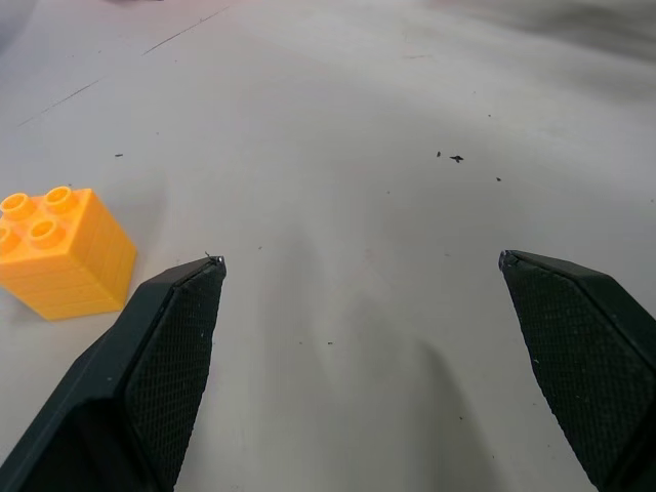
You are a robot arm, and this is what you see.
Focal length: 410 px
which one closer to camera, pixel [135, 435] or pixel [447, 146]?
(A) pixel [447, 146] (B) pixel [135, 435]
B
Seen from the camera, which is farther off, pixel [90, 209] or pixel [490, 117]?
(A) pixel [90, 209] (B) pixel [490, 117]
B
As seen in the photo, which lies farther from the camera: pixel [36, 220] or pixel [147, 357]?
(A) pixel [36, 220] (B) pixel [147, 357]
A
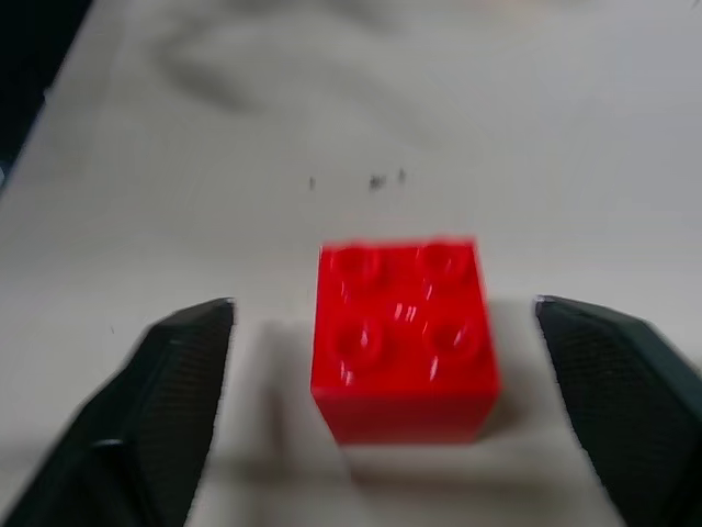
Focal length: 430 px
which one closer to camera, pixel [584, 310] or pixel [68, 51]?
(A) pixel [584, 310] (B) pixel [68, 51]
A
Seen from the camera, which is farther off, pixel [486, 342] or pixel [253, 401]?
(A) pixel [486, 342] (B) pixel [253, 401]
B
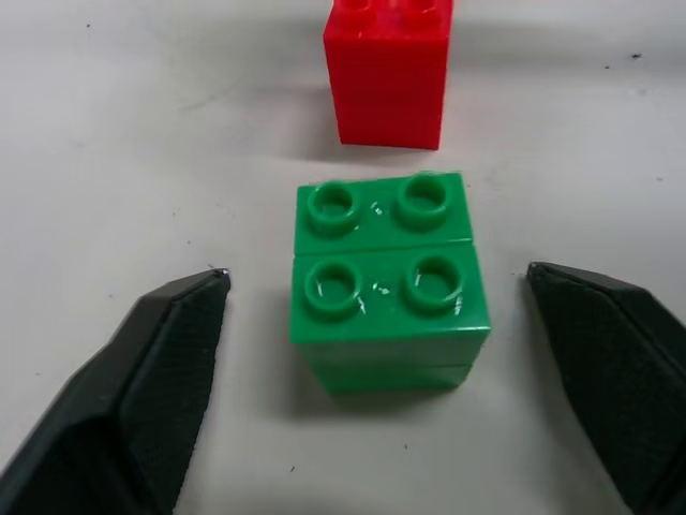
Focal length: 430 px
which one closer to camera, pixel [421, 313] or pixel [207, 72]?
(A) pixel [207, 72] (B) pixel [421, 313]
B
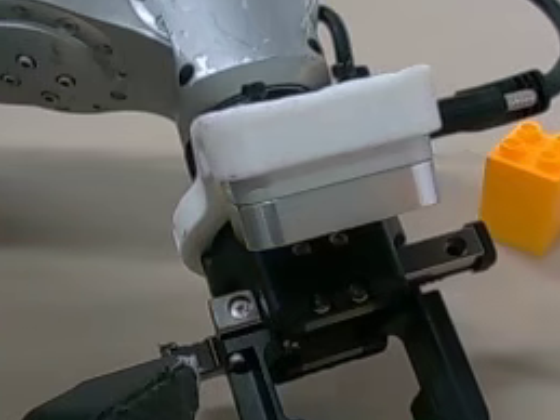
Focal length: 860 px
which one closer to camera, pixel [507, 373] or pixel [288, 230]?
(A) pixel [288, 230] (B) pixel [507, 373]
A
